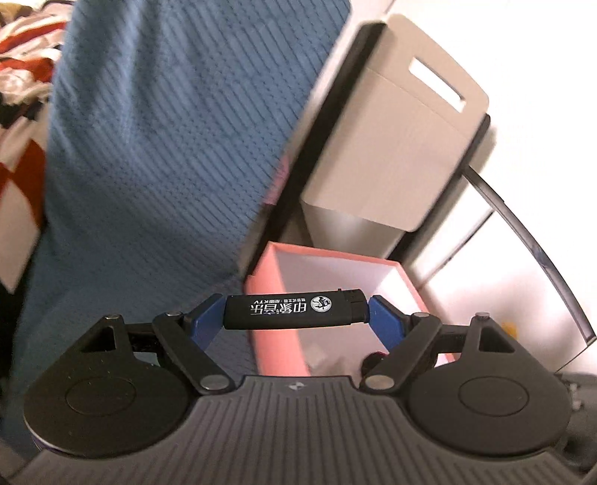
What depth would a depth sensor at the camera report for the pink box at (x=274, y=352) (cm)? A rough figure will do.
37
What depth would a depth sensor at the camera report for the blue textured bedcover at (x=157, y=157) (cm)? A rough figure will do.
33
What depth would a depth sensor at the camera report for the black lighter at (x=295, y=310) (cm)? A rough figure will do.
13
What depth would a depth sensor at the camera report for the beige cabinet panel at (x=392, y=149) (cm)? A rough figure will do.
44
